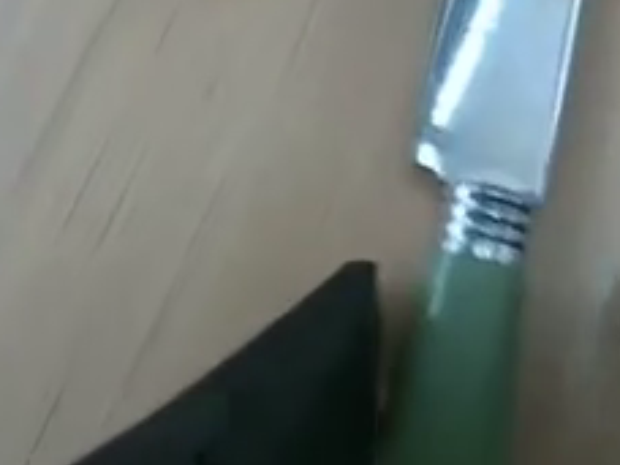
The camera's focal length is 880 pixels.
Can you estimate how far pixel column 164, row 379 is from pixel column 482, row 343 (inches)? Roughly 1.4 inches.
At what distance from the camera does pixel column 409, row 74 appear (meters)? About 0.103 meters from the camera.
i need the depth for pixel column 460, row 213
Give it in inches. I'd estimate 3.7 inches.
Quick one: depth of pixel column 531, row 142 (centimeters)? 9.3 centimeters or so.
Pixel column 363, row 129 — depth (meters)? The camera is 0.103 meters from pixel column 363, row 129.
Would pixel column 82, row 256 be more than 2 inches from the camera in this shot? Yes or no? Yes.
